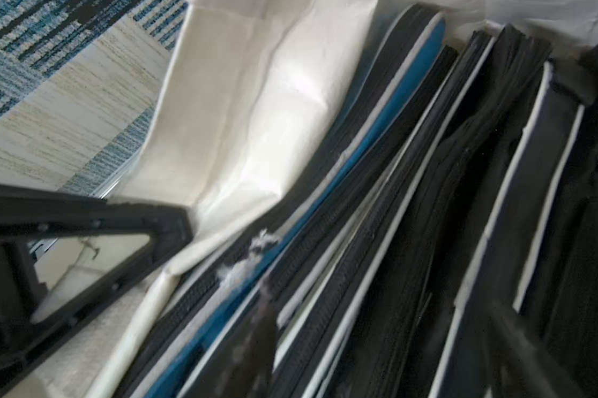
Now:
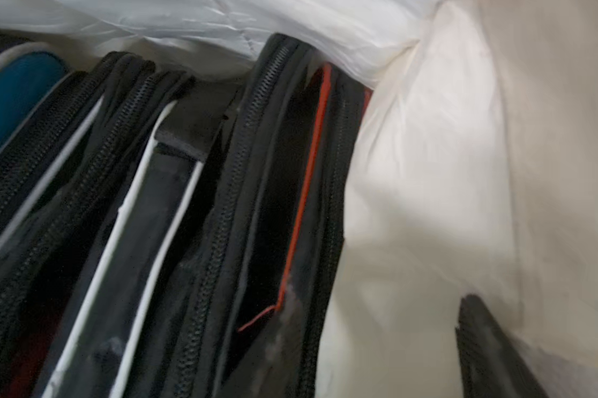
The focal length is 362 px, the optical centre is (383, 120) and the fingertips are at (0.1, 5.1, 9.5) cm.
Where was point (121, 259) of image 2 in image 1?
[528, 164]
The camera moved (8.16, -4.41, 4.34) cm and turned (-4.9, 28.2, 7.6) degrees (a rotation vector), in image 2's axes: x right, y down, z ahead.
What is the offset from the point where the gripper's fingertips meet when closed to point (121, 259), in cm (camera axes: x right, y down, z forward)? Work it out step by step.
Match in image 1: (528, 164)
Lens distortion: small
Without the rotation = (528, 164) rotated by (4.9, -28.2, -7.6) degrees = (345, 124)
Shift in x = 345 - 121 = 224 px
Pixels from centre = 345 - 383 = -38 px
Depth = (focal length · move right - pixels from centre · move ahead) / shift = (362 · 8.16 - (-38) · 4.34) / 224 = (2953.92 - (-164.92)) / 224 = 3118.84 / 224 = 13.9 cm
Right of the camera ≈ -10.1 cm
Down from the camera ≈ 5.0 cm
From the fingertips = (right, down, depth) - fingertips = (-10.1, 5.0, 13.9) - (0.1, 5.1, 9.5) = (-10.2, -0.1, 4.4) cm
Between the fingers? no
